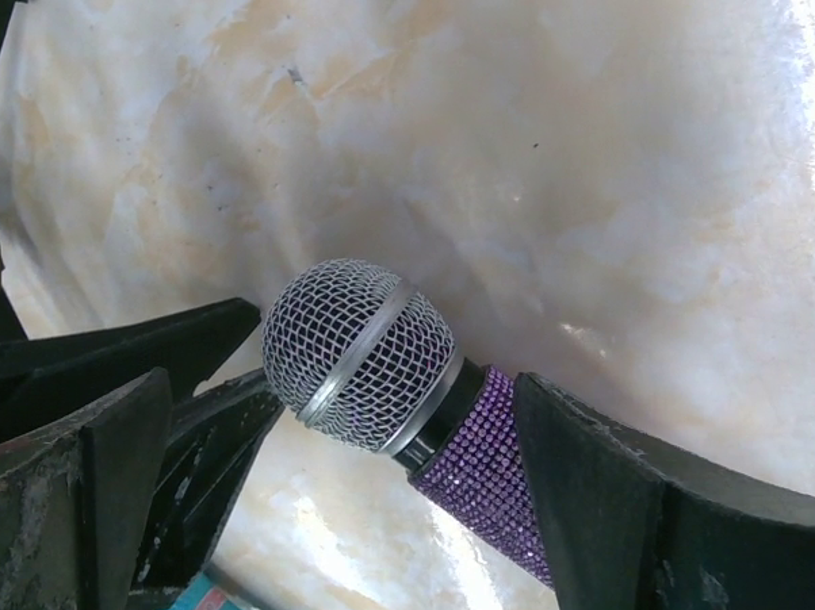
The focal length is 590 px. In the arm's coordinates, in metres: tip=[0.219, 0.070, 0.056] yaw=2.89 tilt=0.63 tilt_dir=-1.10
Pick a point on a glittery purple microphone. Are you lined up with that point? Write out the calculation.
Glittery purple microphone: at (378, 384)
Spot straight below the gripper: (340, 382)
Gap right in the picture ≈ 0.009 m
Gap up in the picture ≈ 0.001 m
Picture right, in the arm's axes = (cos(yaw), sin(yaw)) = (cos(2.89), sin(2.89)) = (-0.969, 0.249)
Picture up, in the arm's axes = (-sin(yaw), cos(yaw)) = (-0.249, -0.969)
Move = gap right × picture right + gap up × picture up = 0.009 × (-0.969, 0.249) + 0.001 × (-0.249, -0.969) = (-0.009, 0.001) m
Goal = tip + move = (0.219, 0.070) + (-0.009, 0.001) = (0.210, 0.071) m
Length of the move = √((-0.009)² + 0.001²) = 0.009 m
Lined up (within 0.02 m)? 0.009 < 0.02, so yes
